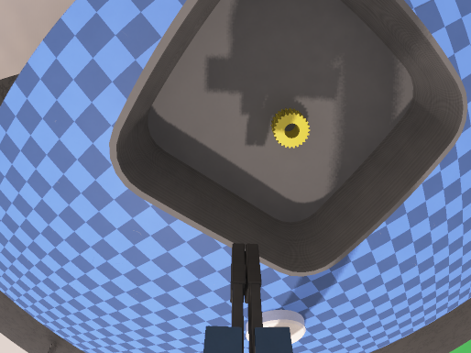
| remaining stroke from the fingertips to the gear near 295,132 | 0.087 m |
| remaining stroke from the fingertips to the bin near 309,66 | 0.094 m |
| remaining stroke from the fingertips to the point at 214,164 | 0.097 m |
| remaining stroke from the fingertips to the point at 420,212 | 0.101 m |
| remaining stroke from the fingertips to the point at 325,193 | 0.098 m |
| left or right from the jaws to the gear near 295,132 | right |
